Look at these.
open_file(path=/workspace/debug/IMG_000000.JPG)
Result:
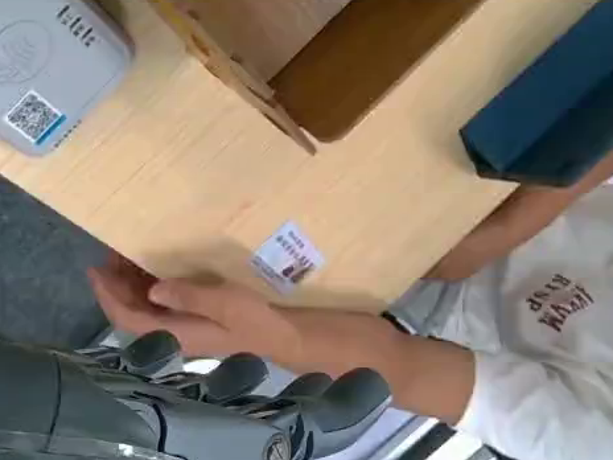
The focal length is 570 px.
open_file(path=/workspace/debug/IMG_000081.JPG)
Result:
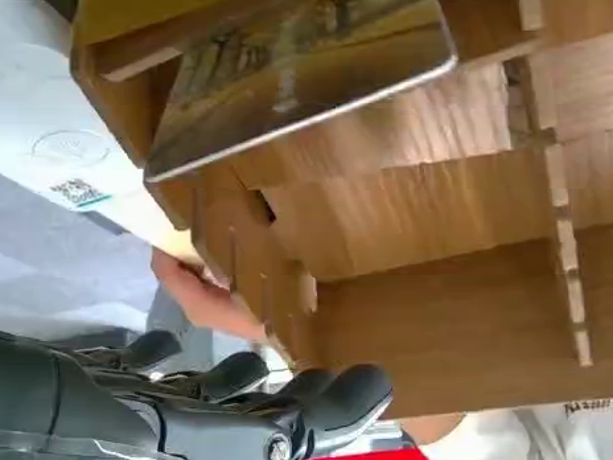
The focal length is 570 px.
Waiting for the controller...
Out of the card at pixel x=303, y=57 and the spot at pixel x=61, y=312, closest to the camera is the card at pixel x=303, y=57.
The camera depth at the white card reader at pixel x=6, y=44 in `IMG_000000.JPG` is 26 centimetres.
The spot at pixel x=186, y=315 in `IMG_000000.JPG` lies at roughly 47 centimetres from the camera.
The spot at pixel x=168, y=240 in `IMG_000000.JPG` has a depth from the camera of 43 centimetres.
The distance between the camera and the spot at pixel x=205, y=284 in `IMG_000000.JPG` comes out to 46 centimetres.
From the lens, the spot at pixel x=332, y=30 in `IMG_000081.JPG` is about 11 centimetres away.
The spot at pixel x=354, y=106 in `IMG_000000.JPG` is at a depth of 27 centimetres.
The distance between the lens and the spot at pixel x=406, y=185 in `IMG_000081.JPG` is 21 centimetres.
